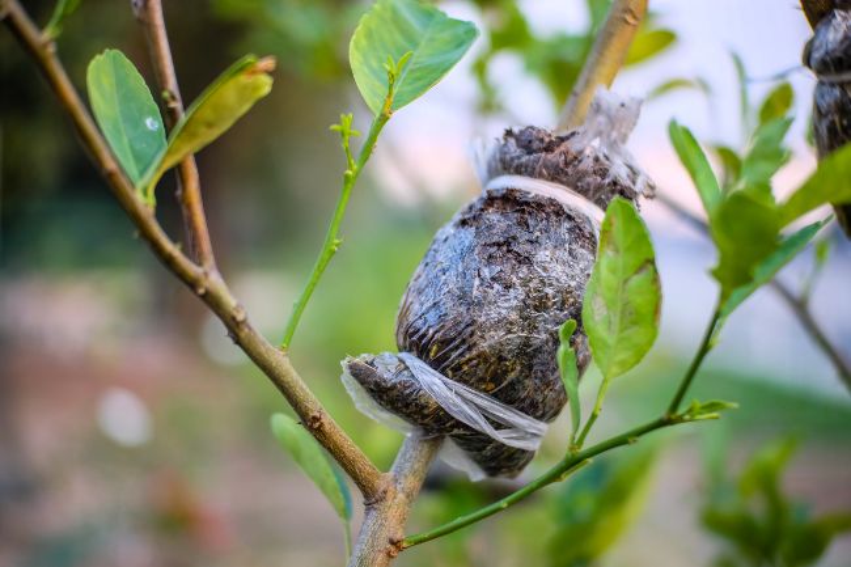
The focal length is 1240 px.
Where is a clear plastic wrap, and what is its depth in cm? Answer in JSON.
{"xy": [503, 295], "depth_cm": 39.9}
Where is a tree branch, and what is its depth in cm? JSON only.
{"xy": [541, 482], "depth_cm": 35.9}
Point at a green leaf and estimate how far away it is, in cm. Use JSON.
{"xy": [622, 292], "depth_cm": 35.9}
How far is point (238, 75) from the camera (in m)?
0.336
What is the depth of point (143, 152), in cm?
35.2
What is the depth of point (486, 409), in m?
0.398
